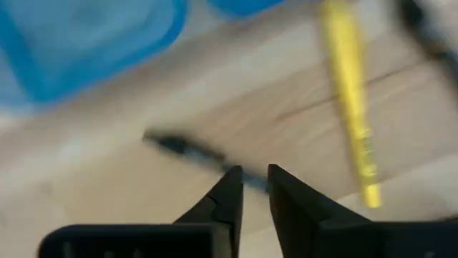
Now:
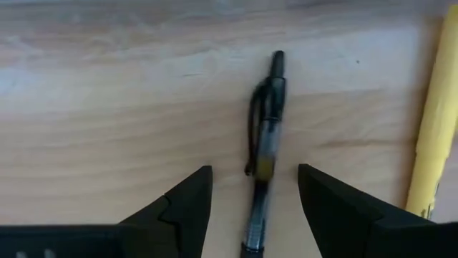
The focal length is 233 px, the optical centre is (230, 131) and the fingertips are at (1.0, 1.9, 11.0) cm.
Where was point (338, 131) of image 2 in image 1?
[283, 107]
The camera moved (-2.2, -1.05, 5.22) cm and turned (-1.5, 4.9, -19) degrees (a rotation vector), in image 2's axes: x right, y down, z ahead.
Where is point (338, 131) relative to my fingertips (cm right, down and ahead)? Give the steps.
In image 1: (283, 107)
Lens distortion: small
Corrected for the turn = (283, 107) rotated by (1.5, -4.9, 19) degrees = (269, 116)
Disparity in x = 269 - 338 = -69 px
Pixels from centre = 269 - 230 = 39 px
Depth = (focal length * move right - pixels from centre * move ahead) / disparity = (233 * (-2.2) - 39 * 5.22) / (-69) = (-512.6 - 203.58) / (-69) = -716.18 / (-69) = 10.4 cm
Right of the camera = (x - centre x) * depth / focal length = (338 - 230) * 10.4 / 233 = 4.8 cm
Down from the camera = (y - centre y) * depth / focal length = (131 - 131) * 10.4 / 233 = 0.0 cm
From the fingertips = (right, down, depth) - fingertips = (4.8, 0.0, 10.4) - (1.0, 1.9, 11.0) = (3.8, -1.9, -0.6) cm
Would closing now pinch that exact spot? no
